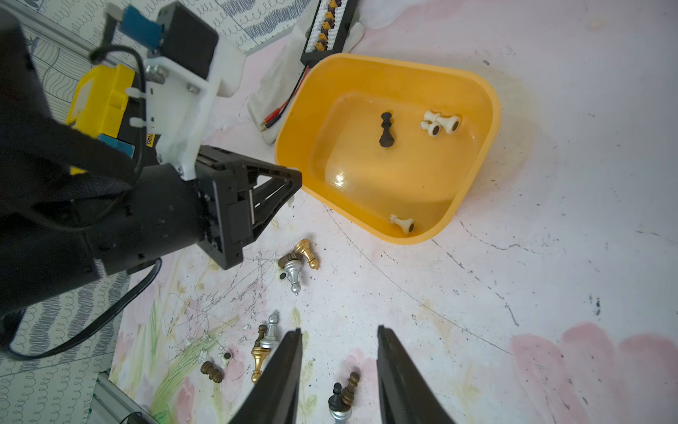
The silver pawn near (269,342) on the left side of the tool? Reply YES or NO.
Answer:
YES
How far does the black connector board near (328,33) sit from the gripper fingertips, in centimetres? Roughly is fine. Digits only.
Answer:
42
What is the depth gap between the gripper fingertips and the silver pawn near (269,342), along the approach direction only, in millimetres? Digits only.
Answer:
149
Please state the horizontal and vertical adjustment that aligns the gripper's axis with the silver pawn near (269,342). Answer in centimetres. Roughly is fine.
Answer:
left 9, down 21
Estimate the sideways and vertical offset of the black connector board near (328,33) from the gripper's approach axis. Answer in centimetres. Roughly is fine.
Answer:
left 1, up 15
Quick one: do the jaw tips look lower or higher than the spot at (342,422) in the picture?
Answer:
higher
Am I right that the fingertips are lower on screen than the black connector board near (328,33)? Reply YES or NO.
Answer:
YES
